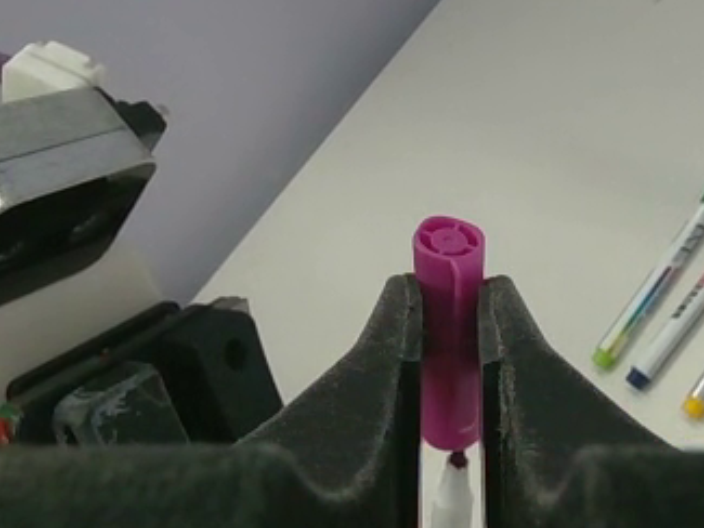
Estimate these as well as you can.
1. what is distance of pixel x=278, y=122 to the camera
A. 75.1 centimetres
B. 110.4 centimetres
A
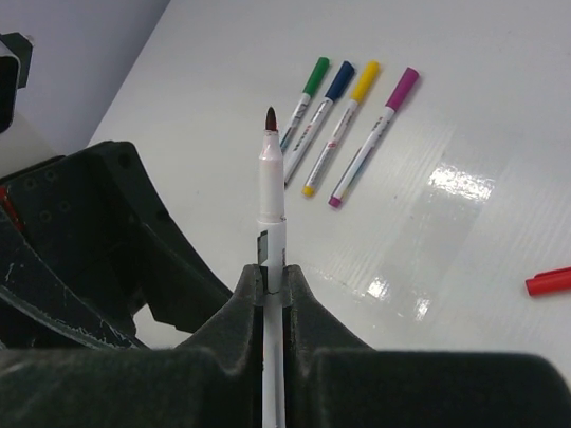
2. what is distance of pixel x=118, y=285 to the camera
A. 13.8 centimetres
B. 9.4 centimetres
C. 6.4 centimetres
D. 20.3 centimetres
D
